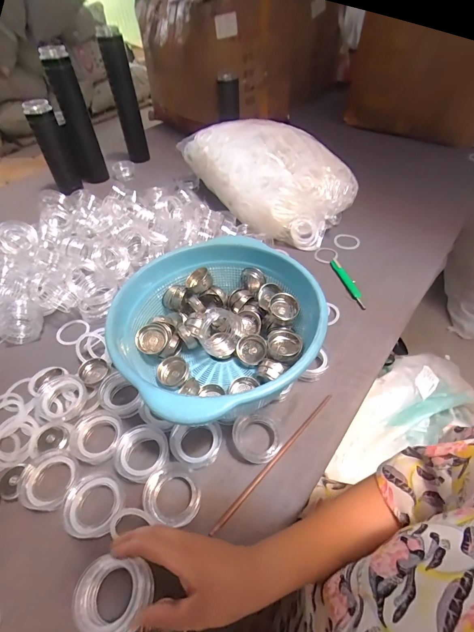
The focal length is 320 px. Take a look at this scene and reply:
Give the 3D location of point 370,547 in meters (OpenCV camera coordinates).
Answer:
(0.119, 0.207, 0.284)

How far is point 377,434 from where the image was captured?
2.643ft

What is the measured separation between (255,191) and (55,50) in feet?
1.989

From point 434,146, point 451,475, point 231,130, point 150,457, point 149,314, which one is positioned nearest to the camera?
point 451,475

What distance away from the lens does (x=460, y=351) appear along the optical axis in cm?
153.0

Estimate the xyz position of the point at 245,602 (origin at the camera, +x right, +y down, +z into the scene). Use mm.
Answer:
(7, 243, 270)

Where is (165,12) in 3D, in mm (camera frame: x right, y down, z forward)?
(-222, -940, 985)

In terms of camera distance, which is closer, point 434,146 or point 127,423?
point 127,423

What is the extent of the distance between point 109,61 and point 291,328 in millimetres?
990

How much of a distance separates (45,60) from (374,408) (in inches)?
47.43

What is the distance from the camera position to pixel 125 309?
0.446 meters

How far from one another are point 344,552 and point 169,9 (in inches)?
54.34

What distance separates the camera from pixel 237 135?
79.6 centimetres

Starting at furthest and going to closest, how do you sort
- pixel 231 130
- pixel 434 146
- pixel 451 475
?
1. pixel 434 146
2. pixel 231 130
3. pixel 451 475

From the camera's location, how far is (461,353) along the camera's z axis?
153.5cm

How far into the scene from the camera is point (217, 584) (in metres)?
0.273

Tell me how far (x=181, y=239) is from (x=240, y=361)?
348mm

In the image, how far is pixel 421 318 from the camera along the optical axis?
1.454m

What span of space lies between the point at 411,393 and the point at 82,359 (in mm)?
781

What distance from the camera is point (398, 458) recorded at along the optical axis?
32.0cm

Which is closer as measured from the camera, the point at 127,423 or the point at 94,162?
the point at 127,423

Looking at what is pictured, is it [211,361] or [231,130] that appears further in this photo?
[231,130]

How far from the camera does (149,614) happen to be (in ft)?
0.908
